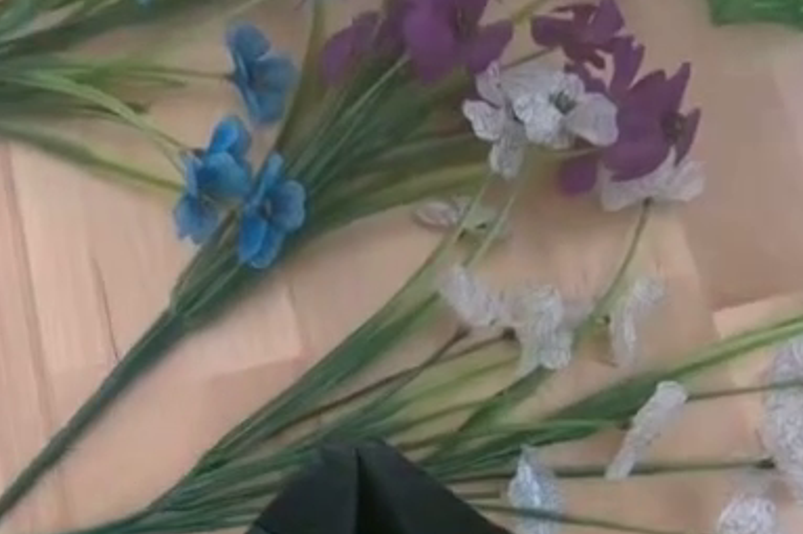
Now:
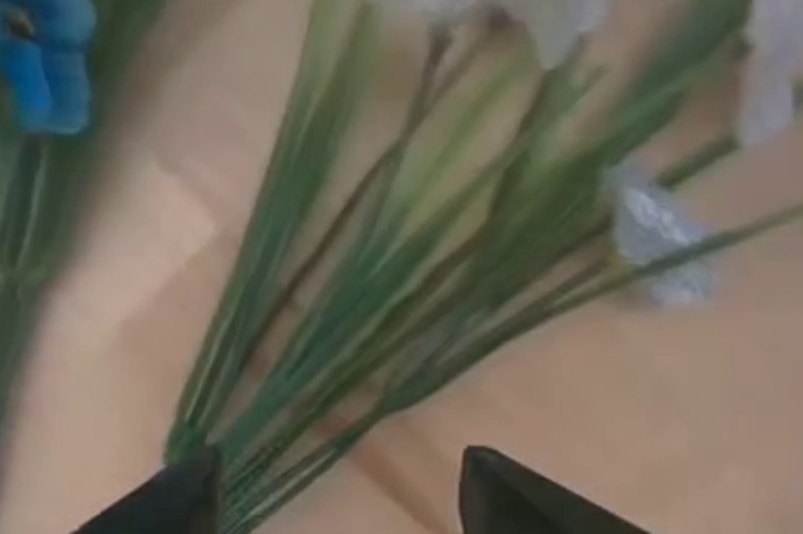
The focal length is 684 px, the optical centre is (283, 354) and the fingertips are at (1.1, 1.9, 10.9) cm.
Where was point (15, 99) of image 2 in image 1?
[239, 237]
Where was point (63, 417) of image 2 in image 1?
[155, 408]
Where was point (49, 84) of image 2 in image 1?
[261, 242]
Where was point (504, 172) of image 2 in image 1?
[475, 411]
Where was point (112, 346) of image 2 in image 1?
[205, 384]
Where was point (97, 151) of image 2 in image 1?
[261, 275]
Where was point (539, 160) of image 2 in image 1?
[497, 417]
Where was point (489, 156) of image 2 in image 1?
[470, 399]
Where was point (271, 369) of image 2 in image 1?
[285, 446]
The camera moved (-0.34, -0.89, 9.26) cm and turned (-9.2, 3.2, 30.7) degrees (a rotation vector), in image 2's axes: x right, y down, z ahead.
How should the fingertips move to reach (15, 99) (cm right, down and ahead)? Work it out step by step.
In image 1: (239, 237)
Lens distortion: small
With the camera's turn undone = (239, 237) rotated by (9.2, -3.2, -30.7) degrees = (114, 175)
Disparity in x = 114 - 15 = 99 px
Pixels from centre = 114 - 283 = -169 px
Depth = (focal length × move right - pixels from centre × move ahead) / disparity = (684 × (-0.34) - (-169) × 9.26) / 99 = (-232.56 - (-1564.94)) / 99 = 1332.38 / 99 = 13.5 cm
Right of the camera = (x - centre x) × depth / focal length = (15 - 283) × 13.5 / 684 = -5.3 cm
Down from the camera = (y - centre y) × depth / focal length = (99 - 354) × 13.5 / 684 = -5.0 cm
Offset = (right, down, depth) - fingertips = (-5.3, -5.0, 13.5) - (1.1, 1.9, 10.9) = (-6.4, -6.9, 2.6) cm
If I closed now, would that point be between the fingertips? no
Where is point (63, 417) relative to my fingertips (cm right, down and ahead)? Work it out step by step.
In image 1: (155, 408)
Lens distortion: small
With the camera's turn undone = (155, 408) rotated by (9.2, -3.2, -30.7) degrees = (135, 371)
Disparity in x = 135 - 63 = 72 px
Pixels from centre = 135 - 283 = -148 px
Depth = (focal length × move right - pixels from centre × move ahead) / disparity = (684 × (-0.34) - (-148) × 9.26) / 72 = (-232.56 - (-1370.48)) / 72 = 1137.92 / 72 = 15.8 cm
Right of the camera = (x - centre x) × depth / focal length = (63 - 283) × 15.8 / 684 = -5.1 cm
Down from the camera = (y - centre y) × depth / focal length = (417 - 354) × 15.8 / 684 = 1.5 cm
Offset = (right, down, depth) - fingertips = (-5.1, 1.5, 15.8) - (1.1, 1.9, 10.9) = (-6.2, -0.4, 4.9) cm
If I closed now, would that point be between the fingertips? no
